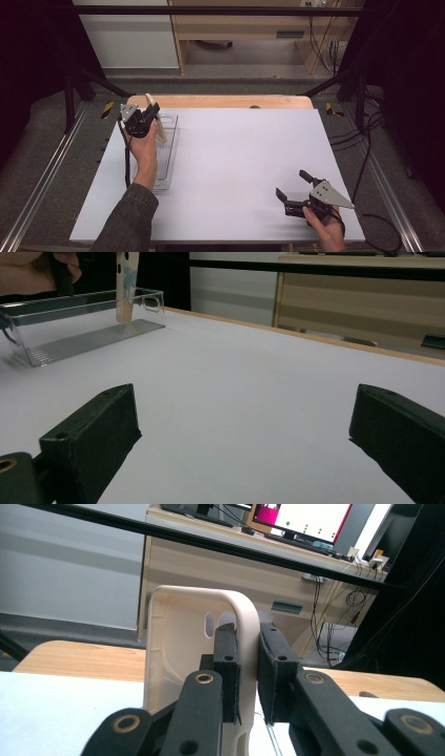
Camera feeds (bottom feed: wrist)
[request] In this image, is pixel <404, 562> over 50 cm away from the camera? Yes or no?
[reply] Yes.
[request] In this image, is the monitor at <309, 517> over 100 cm away from the camera? Yes or no?
[reply] Yes.
[request] In this image, is pixel <154, 665> over 33 cm away from the camera? Yes or no?
[reply] No.
